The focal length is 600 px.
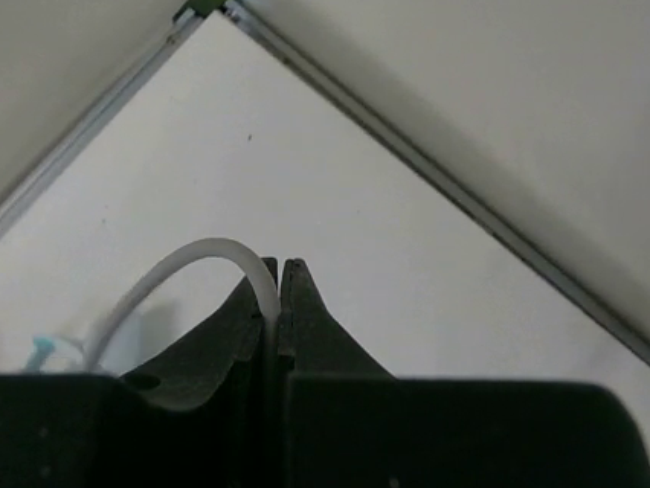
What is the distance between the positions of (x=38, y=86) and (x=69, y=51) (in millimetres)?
42

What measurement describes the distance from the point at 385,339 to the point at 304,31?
0.781ft

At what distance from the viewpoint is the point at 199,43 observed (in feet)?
1.75

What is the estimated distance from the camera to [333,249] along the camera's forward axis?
1.454 feet

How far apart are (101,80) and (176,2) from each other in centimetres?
10.3

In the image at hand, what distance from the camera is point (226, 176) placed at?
1.603ft

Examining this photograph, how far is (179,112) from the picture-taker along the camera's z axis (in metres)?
0.52

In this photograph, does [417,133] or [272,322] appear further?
[417,133]

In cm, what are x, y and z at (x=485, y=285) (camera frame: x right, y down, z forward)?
(10.6, 2.7, 40.3)

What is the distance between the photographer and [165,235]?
492 millimetres

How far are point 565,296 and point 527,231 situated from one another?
1.89 inches

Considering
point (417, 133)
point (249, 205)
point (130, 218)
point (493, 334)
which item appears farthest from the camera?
point (130, 218)

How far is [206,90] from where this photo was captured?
517 mm

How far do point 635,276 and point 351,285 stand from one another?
0.597 ft

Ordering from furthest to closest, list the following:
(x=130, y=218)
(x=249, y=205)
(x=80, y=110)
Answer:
(x=80, y=110), (x=130, y=218), (x=249, y=205)

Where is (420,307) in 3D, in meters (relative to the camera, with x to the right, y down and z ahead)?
(0.064, 0.042, 0.413)

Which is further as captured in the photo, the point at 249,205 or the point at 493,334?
the point at 249,205

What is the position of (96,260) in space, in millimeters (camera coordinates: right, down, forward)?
(-196, 14, 509)

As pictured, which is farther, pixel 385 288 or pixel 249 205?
pixel 249 205

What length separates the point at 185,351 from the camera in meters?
0.09

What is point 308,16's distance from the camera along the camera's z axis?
41.6 cm

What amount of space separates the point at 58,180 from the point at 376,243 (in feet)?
1.03

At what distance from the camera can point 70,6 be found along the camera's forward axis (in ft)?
1.57
